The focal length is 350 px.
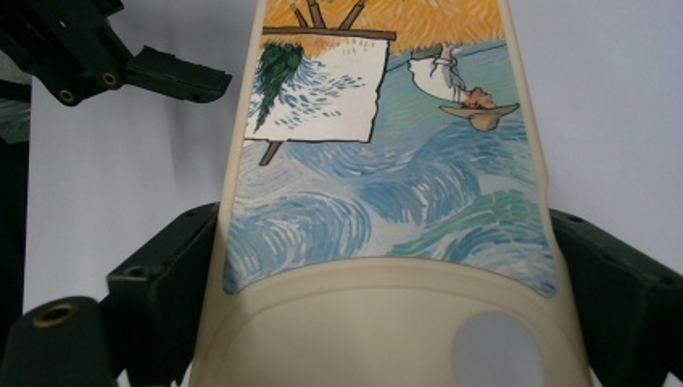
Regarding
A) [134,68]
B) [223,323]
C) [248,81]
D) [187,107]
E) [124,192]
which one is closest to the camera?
[223,323]

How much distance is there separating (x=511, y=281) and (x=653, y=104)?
0.213 meters

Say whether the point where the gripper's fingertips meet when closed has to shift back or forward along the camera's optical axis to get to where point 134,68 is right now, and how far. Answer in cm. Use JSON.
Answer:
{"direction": "forward", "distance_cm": 2.8}

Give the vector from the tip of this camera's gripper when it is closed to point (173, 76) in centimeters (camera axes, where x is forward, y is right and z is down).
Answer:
(3.4, -7.9, -5.5)

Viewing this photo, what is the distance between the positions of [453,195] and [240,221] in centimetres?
4.4

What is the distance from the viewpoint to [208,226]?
71 mm

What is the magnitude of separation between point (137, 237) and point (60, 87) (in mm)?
79

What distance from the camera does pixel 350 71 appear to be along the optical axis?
0.086 metres

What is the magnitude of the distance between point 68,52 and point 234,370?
0.148 meters

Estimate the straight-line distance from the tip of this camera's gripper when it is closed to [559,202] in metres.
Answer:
0.125

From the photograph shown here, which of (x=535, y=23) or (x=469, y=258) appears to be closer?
(x=469, y=258)

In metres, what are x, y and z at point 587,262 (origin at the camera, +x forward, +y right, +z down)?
(0.066, 0.047, 0.013)

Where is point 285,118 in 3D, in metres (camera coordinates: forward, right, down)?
(0.081, -0.013, -0.017)

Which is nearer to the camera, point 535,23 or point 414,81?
point 414,81

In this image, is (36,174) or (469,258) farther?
(36,174)

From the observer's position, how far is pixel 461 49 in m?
0.088

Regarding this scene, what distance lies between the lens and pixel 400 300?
2.53 inches

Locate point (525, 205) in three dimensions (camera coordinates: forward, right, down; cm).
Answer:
(7.2, 3.8, 0.3)

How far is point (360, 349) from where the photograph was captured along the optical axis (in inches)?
2.40

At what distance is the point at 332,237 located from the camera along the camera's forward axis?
6.9cm

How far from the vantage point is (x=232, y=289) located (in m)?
0.066

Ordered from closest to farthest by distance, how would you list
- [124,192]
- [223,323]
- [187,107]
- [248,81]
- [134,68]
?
1. [223,323]
2. [248,81]
3. [134,68]
4. [124,192]
5. [187,107]

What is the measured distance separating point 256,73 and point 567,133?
184 mm

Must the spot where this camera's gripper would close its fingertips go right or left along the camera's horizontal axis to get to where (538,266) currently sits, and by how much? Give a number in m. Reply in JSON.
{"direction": "right", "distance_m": 0.029}

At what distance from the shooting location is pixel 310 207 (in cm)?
7.1

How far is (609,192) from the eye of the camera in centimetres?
18.1
